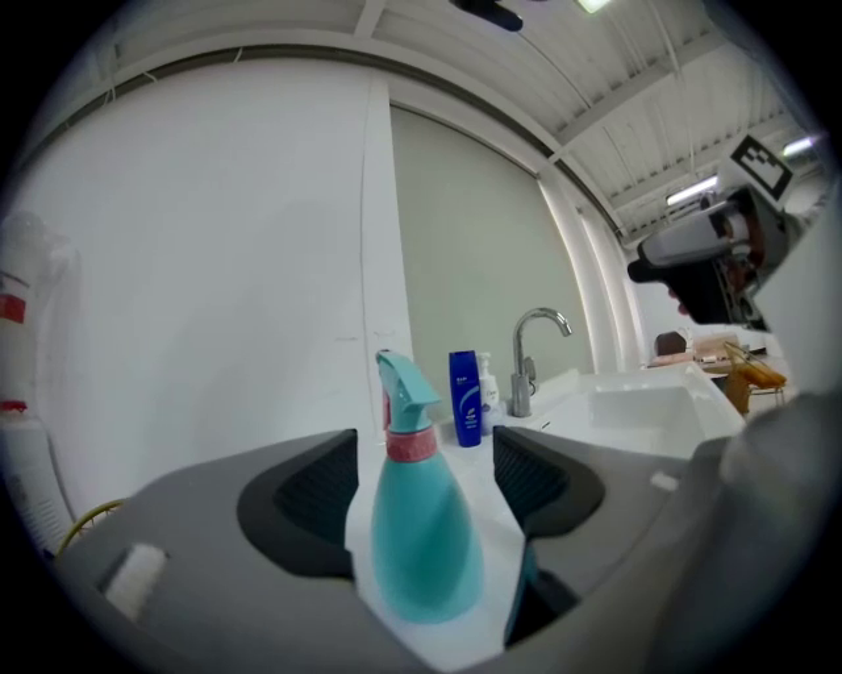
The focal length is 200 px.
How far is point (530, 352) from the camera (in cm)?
80.7
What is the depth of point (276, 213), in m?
0.313
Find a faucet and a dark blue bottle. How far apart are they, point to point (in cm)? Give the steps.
Faucet: at (521, 408), depth ≈ 44.1 cm
Dark blue bottle: at (463, 361), depth ≈ 35.2 cm
Offset in the image plane ≈ 21.3 cm
Depth offset = 44.1 - 35.2 = 8.9 cm
Distance = √(offset in the image plane² + depth offset²) = √(21.3² + 8.9²) = 23.1 cm
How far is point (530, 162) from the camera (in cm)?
130.7
